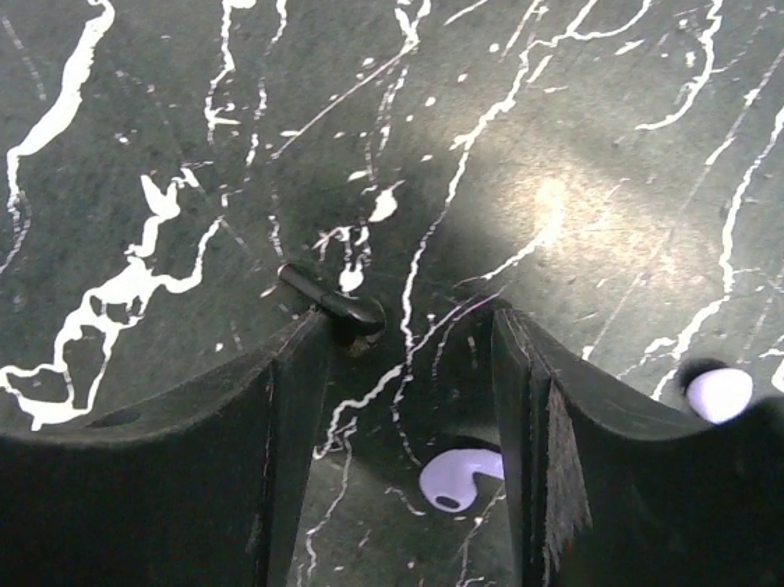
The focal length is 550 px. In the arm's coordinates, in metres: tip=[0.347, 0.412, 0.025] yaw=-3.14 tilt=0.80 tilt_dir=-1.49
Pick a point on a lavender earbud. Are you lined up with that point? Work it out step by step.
Lavender earbud: pixel (447, 483)
Where the gripper would land if lowered vertically: (412, 316)
Gap right in the picture ≈ 0.011 m
Gap up in the picture ≈ -0.044 m
Picture right, in the arm's axes = (cos(yaw), sin(yaw)) = (cos(-3.14), sin(-3.14)) = (-1.000, -0.002)
Picture up, in the arm's axes = (-sin(yaw), cos(yaw)) = (0.002, -1.000)
Move = gap right × picture right + gap up × picture up = 0.011 × (-1.000, -0.002) + (-0.044) × (0.002, -1.000) = (-0.011, 0.044) m
Goal = tip + move = (0.347, 0.412) + (-0.011, 0.044) = (0.336, 0.456) m
Length of the move = √((-0.011)² + 0.044²) = 0.045 m
Lined up (within 0.02 m)? 0.045 ≥ 0.02, so no
